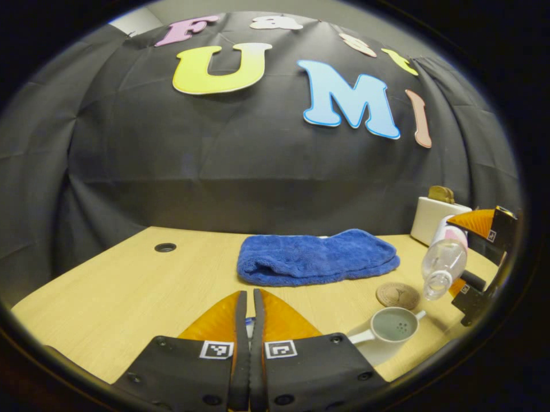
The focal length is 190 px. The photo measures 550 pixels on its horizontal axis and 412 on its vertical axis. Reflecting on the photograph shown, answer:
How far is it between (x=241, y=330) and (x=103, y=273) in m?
0.350

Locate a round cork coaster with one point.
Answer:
(398, 296)

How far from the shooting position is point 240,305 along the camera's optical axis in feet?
0.351

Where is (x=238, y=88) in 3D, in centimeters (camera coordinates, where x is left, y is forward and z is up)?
(9.6, 45.2, 41.4)

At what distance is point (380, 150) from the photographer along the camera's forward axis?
54.8cm

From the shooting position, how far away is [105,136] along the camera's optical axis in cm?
39.8

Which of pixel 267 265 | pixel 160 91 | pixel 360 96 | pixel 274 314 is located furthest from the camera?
pixel 360 96

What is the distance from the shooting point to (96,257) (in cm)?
25.5

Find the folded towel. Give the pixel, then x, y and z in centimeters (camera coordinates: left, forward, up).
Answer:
(316, 257), at (-8.8, 35.7, -11.9)

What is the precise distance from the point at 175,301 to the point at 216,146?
464 millimetres

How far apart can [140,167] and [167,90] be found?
1.051 ft

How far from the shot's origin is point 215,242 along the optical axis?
1.544ft

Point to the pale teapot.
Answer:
[392, 325]

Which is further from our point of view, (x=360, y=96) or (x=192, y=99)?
(x=360, y=96)

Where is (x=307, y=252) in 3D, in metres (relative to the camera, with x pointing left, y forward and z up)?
(-0.070, 0.370, -0.109)

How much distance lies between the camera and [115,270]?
0.240 meters

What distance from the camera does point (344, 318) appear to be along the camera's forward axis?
212 millimetres

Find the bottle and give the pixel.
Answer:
[442, 263]

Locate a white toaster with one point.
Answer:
[433, 217]

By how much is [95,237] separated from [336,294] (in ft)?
2.538

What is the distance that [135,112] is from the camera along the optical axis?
0.405 metres
